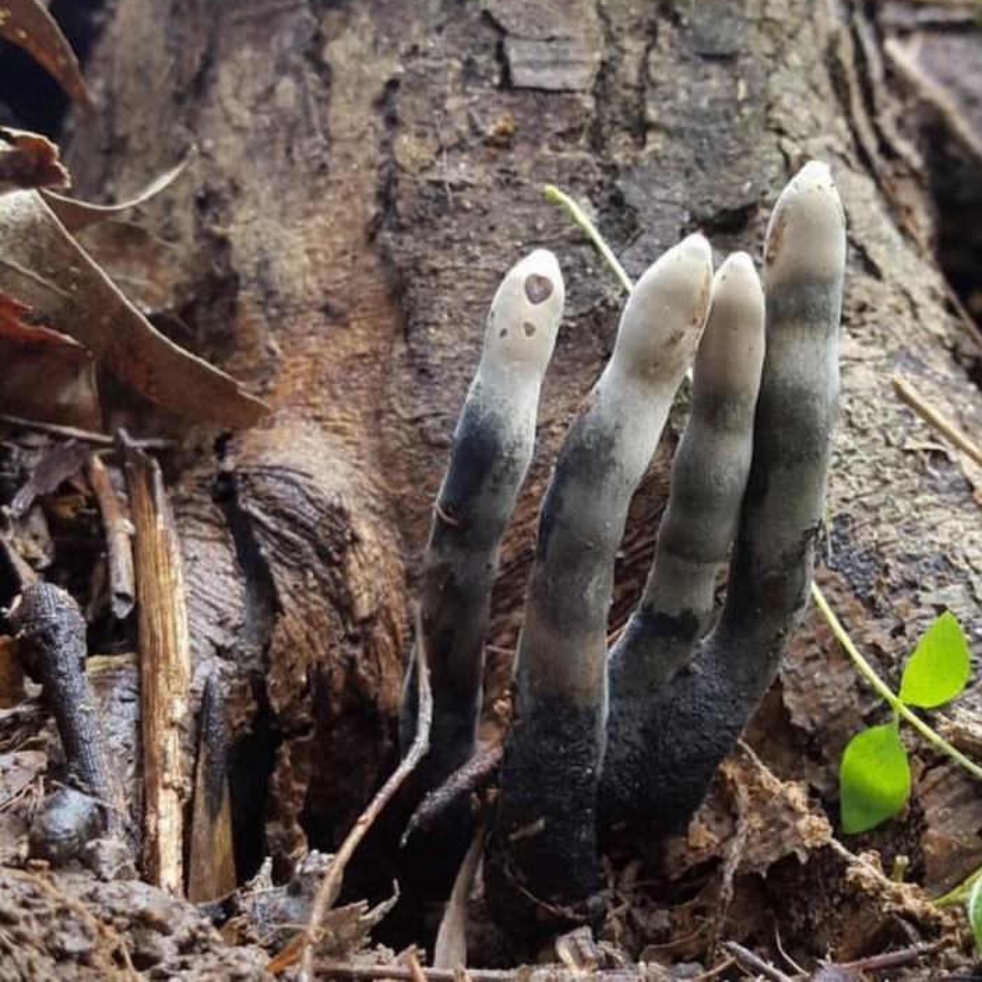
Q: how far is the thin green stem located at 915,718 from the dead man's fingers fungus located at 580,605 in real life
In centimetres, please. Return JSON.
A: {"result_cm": 4.2}
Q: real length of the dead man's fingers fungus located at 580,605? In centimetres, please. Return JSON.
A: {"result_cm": 7.5}
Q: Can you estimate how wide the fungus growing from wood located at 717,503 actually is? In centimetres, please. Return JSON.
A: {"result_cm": 4.0}
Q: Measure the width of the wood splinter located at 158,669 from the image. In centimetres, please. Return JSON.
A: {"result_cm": 0.5}
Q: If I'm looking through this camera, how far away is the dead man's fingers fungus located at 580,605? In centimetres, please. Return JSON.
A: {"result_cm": 22.1}
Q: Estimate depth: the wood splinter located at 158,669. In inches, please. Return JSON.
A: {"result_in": 9.6}
